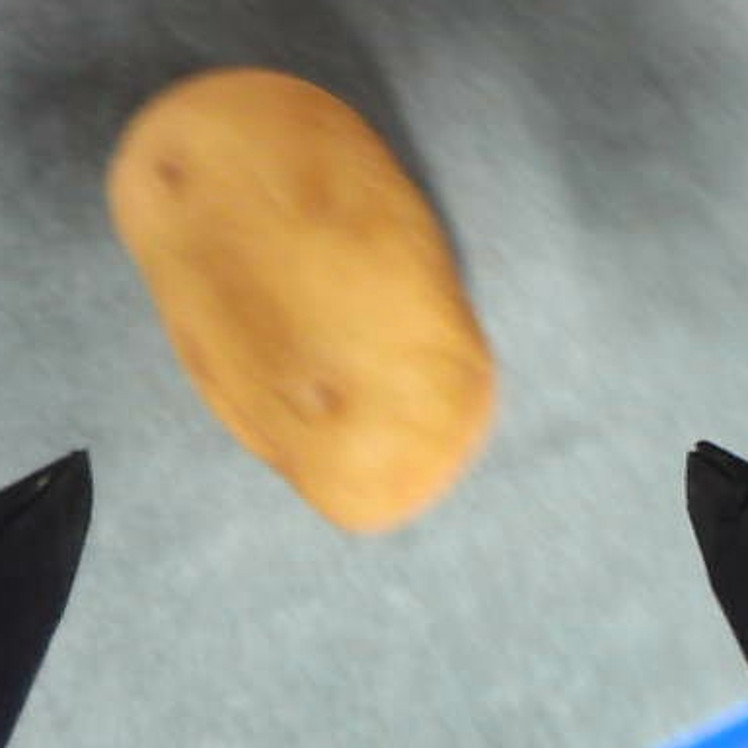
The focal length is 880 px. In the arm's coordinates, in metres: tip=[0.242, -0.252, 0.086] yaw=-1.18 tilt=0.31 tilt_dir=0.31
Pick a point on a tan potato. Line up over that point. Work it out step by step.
Tan potato: at (293, 258)
Where the gripper would land: (388, 444)
Gap right in the image ≈ -0.016 m
Gap up in the image ≈ 0.032 m
Image right, in the arm's axes = (cos(yaw), sin(yaw)) = (cos(-1.18), sin(-1.18)) = (0.381, -0.925)
Image up, in the arm's axes = (-sin(yaw), cos(yaw)) = (0.925, 0.381)
Move = gap right · image right + gap up · image up = -0.016 · (0.381, -0.925) + 0.032 · (0.925, 0.381) = (0.024, 0.027) m
Target = tip + move = (0.242, -0.252) + (0.024, 0.027) = (0.266, -0.225) m
Length of the move = √(0.024² + 0.027²) = 0.036 m
Lined up before moving (within 0.02 m)? 0.036 ≥ 0.02, so no
